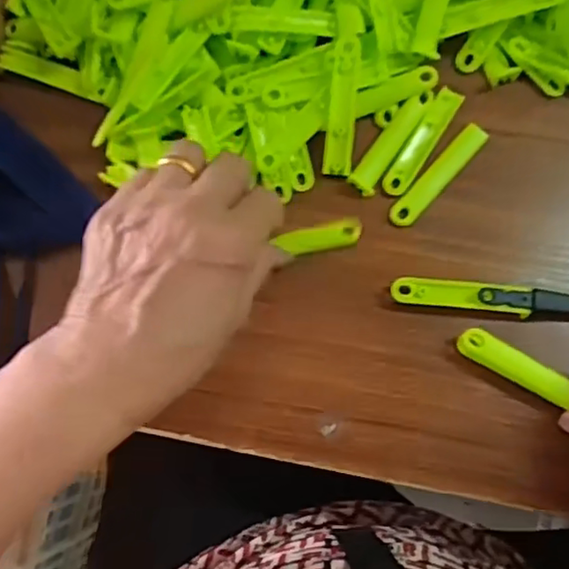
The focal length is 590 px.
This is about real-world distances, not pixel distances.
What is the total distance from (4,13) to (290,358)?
0.915ft

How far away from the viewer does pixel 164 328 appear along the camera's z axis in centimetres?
25.4

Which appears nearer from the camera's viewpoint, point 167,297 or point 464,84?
point 167,297

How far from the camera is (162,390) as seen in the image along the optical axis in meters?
0.26

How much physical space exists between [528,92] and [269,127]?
16.0cm

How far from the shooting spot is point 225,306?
0.27 meters

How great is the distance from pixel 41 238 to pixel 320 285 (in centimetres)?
16.6

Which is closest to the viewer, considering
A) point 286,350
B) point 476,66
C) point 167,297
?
point 167,297

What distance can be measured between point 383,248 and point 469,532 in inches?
8.64

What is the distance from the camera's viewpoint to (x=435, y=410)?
31.6cm

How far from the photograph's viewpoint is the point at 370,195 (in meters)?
0.35

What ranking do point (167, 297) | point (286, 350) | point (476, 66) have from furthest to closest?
point (476, 66), point (286, 350), point (167, 297)

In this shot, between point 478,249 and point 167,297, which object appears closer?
point 167,297

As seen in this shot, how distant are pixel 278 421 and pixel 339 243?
10.7 cm

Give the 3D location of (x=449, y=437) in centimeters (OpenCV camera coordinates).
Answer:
(9.0, 8.3, 31.2)

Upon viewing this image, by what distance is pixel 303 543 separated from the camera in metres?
0.34

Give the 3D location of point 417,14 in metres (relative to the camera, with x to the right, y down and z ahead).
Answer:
(0.079, -0.159, 0.351)

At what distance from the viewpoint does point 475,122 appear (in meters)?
0.35

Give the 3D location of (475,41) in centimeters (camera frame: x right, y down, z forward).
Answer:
(11.5, -14.6, 35.8)

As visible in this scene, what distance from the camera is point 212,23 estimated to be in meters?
0.34

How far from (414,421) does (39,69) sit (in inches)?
12.35

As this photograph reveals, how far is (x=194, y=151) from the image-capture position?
0.982 ft

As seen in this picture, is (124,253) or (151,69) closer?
(124,253)
